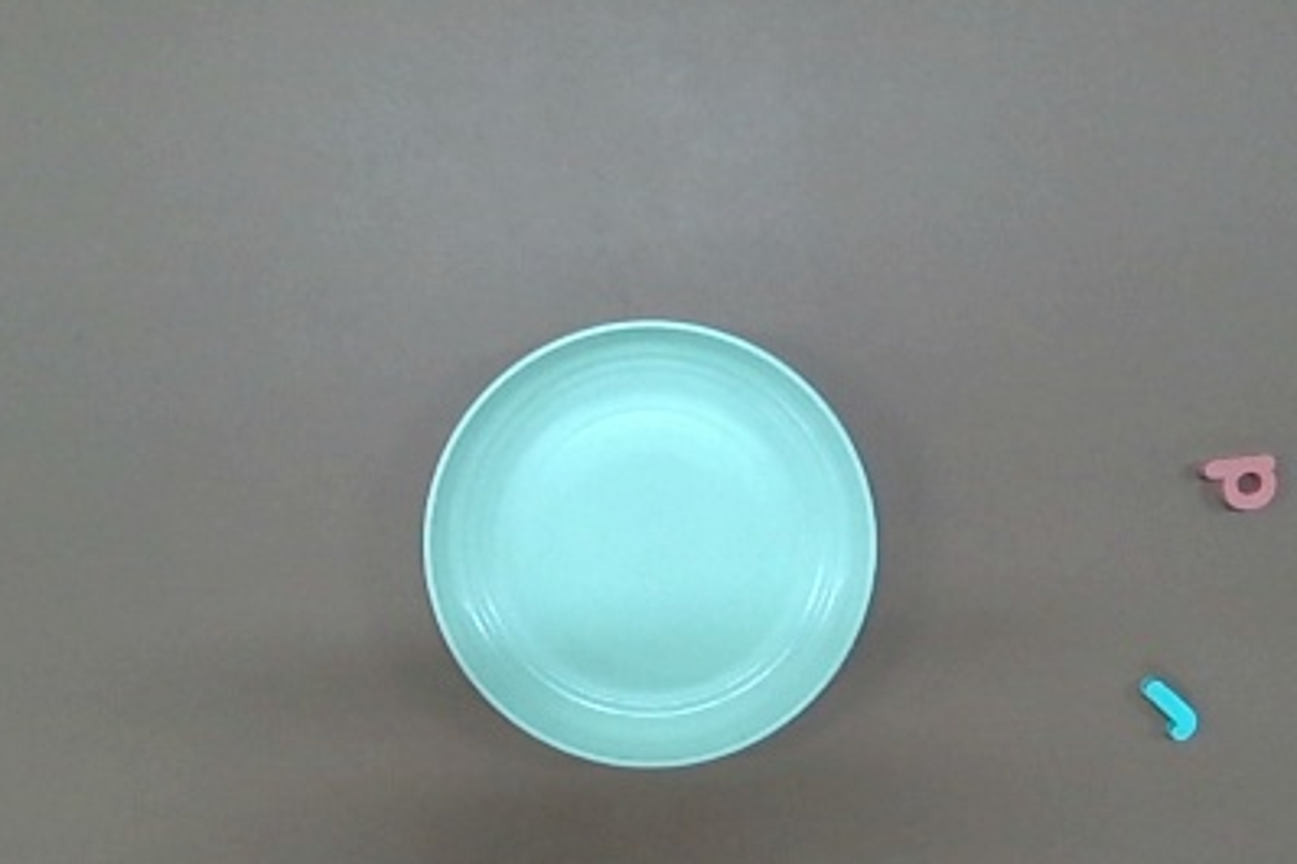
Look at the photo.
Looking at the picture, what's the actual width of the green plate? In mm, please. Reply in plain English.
The real-world width of the green plate is close to 198 mm.
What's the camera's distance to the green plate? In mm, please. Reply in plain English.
The z-distance from the camera to the green plate is 573 mm.
